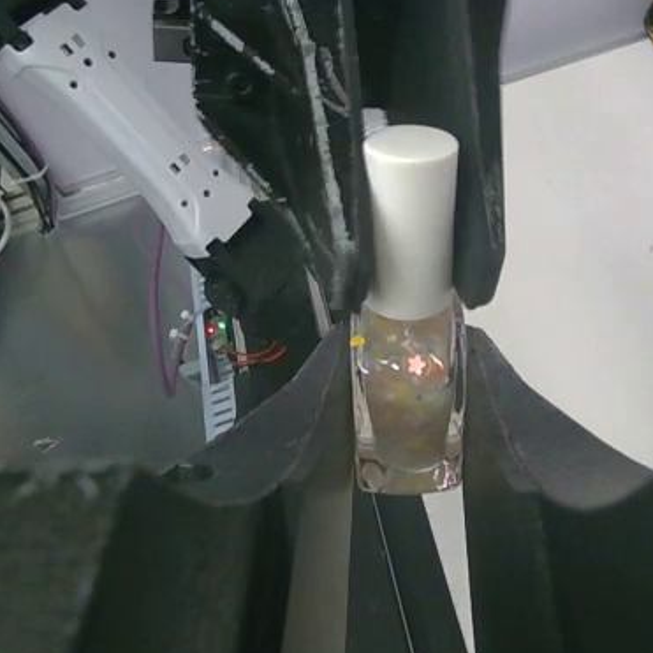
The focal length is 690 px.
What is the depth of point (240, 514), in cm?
4.9
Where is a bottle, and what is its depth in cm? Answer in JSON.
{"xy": [409, 331], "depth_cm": 12.1}
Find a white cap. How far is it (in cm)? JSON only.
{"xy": [409, 157], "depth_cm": 10.8}
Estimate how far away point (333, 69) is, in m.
0.116
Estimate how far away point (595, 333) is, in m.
0.597
